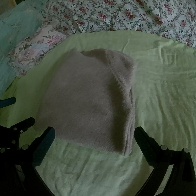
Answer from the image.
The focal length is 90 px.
true distance point (30, 141) to point (64, 132):
12.7 cm
greater camera distance (point (139, 118), point (159, 61)):
Point (159, 61)
estimated 3D distance, point (163, 115) to point (139, 118):
6.0 cm
closer to camera (point (119, 26) vs point (64, 132)):
Point (64, 132)
front-most of point (30, 141), point (140, 31):
Point (30, 141)
distance camera to point (163, 115):
17.0 cm
